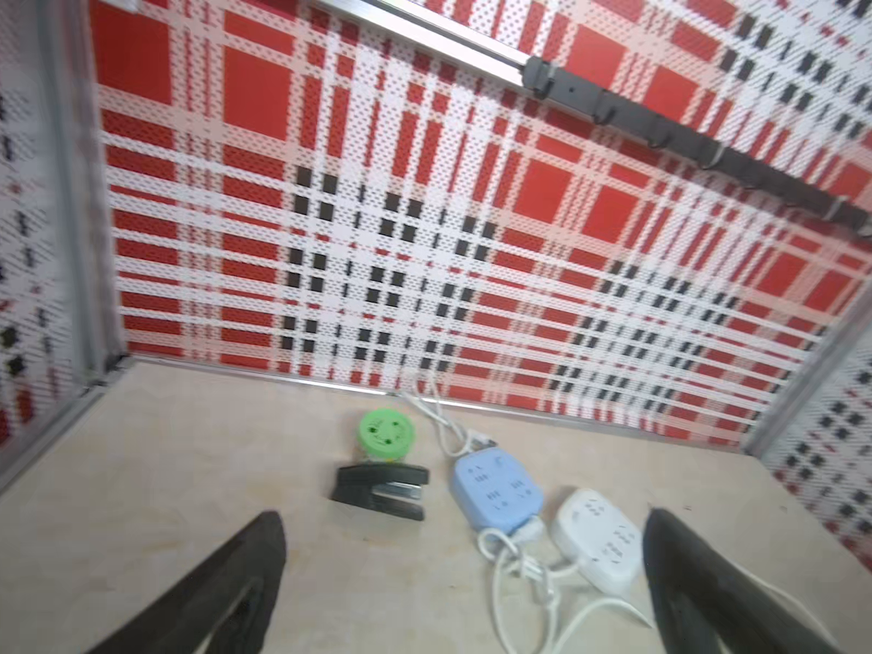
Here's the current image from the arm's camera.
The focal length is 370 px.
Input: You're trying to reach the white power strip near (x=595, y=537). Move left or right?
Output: right
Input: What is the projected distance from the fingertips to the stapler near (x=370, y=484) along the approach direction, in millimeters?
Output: 224 millimeters
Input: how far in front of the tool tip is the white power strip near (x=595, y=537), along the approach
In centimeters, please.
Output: 22.2 centimeters
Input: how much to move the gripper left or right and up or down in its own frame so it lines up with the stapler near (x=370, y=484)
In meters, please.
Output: left by 0.098 meters / down by 0.238 meters
